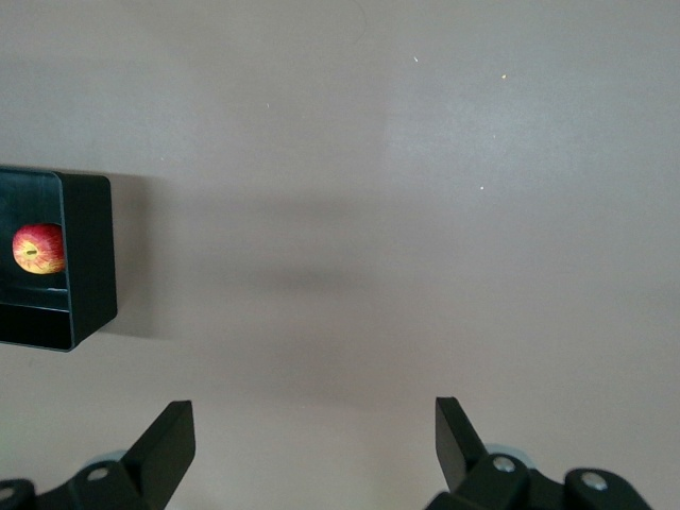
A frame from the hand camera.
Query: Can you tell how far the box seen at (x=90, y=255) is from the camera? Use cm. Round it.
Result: Approximately 56 centimeters.
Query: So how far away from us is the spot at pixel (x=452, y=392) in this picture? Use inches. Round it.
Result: I'd estimate 23 inches.
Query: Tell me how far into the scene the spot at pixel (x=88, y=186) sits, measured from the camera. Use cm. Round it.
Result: I'd say 55 centimeters.
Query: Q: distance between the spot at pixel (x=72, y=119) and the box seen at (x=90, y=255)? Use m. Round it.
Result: ~0.20 meters
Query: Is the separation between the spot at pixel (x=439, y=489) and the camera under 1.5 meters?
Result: Yes.
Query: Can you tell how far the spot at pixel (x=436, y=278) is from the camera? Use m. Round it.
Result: 0.56 meters.
